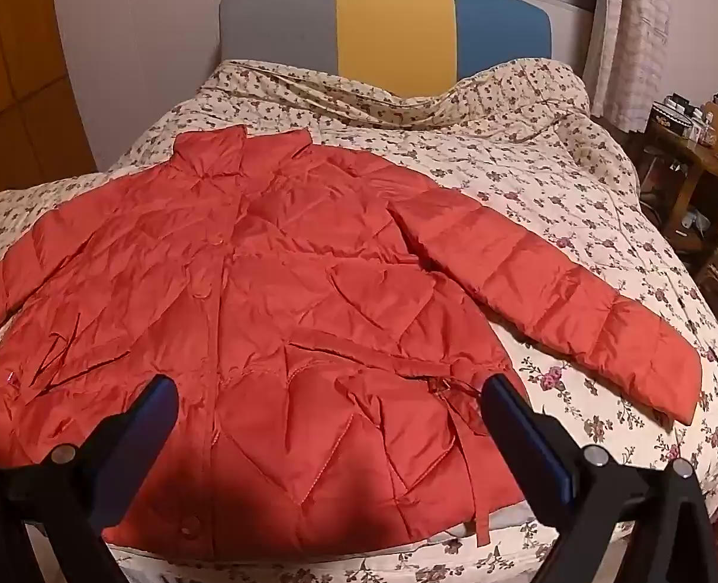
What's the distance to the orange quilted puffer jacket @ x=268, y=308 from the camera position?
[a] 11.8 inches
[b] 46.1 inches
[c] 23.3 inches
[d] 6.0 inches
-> a
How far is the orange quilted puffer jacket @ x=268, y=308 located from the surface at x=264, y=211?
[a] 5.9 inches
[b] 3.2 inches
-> a
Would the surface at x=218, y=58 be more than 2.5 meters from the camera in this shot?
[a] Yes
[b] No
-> b
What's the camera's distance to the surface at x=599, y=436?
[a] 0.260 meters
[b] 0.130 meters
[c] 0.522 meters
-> a
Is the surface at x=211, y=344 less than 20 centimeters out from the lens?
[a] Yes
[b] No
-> b
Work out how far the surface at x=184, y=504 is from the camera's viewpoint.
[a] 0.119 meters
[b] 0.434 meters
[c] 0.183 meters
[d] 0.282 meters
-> c
